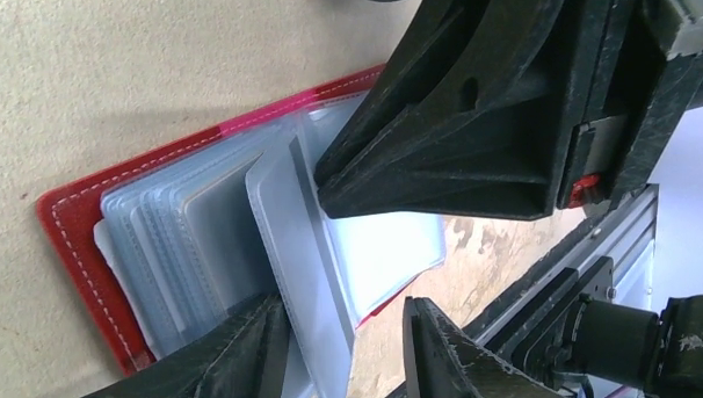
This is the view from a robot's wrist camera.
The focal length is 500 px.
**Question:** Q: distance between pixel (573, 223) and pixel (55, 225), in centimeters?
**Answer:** Approximately 40.2 centimeters.

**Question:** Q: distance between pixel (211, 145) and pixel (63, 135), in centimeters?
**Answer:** Approximately 4.1 centimeters.

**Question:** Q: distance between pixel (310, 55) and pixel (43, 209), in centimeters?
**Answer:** Approximately 10.6 centimeters.

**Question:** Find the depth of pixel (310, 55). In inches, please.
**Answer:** That's 7.5 inches.

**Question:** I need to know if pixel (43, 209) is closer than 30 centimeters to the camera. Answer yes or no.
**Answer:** yes

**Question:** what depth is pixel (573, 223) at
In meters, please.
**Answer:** Close to 0.427 meters.

